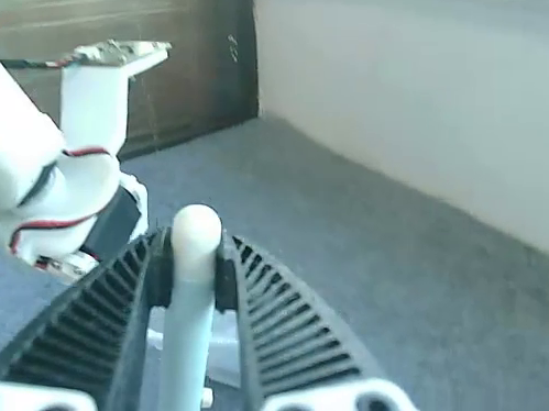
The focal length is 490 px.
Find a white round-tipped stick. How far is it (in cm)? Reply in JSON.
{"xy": [195, 237], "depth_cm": 12.2}
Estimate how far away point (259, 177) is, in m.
0.687
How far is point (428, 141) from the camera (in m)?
0.613
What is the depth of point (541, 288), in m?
0.466
